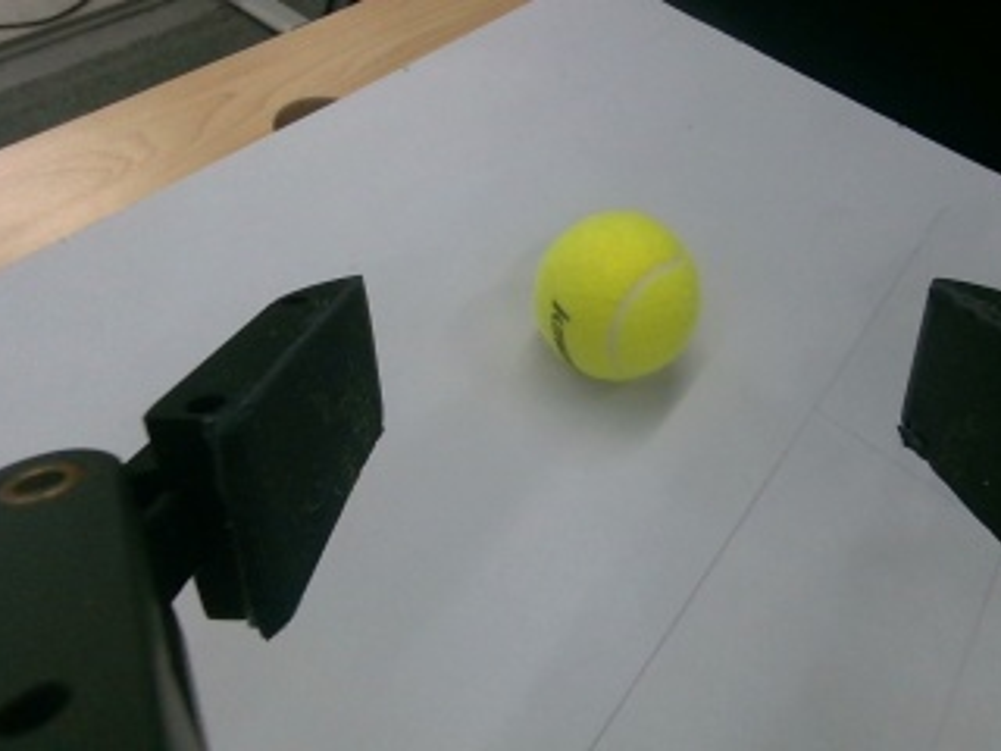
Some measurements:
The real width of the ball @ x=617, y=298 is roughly 6.2 centimetres.
